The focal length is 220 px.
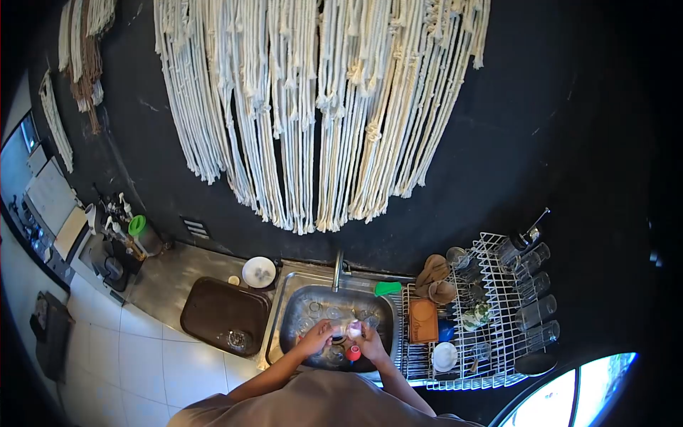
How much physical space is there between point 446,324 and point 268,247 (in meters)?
0.84

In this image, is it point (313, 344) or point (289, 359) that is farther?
point (313, 344)

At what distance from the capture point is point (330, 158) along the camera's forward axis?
44.7 centimetres

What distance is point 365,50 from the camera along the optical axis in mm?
263

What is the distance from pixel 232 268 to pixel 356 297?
603 millimetres

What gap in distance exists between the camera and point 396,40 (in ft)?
0.84

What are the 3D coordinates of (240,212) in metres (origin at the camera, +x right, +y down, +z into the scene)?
(-0.343, 0.011, 0.777)

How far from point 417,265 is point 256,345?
2.370ft

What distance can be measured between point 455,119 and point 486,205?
0.29 metres

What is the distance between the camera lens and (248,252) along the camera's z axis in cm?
91.5

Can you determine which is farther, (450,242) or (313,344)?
(450,242)

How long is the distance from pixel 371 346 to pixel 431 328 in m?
0.38

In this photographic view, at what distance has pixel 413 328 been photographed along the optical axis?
74.5cm

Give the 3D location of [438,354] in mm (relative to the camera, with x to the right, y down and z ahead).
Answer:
(439, 592, 668)

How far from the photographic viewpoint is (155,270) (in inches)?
33.87

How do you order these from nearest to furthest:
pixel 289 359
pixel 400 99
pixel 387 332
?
pixel 400 99
pixel 289 359
pixel 387 332

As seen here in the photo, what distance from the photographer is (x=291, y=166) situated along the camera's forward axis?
1.576ft

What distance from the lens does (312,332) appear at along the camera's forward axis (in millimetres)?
543

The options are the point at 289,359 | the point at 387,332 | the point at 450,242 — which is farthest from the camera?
the point at 387,332

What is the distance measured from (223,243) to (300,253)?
356mm

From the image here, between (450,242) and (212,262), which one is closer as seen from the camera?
(450,242)

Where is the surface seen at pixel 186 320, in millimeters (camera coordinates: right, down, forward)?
(-598, 460, 670)

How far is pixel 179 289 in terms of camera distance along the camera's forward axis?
820mm
